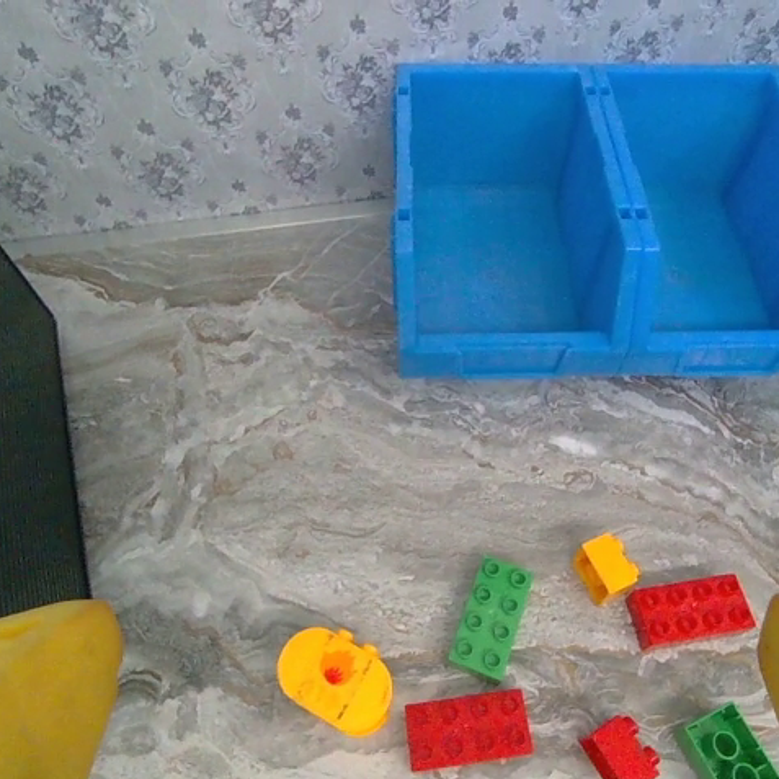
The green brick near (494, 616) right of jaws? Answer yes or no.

yes

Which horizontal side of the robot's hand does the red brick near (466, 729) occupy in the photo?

right

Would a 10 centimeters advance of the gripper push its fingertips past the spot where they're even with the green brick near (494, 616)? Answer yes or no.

no

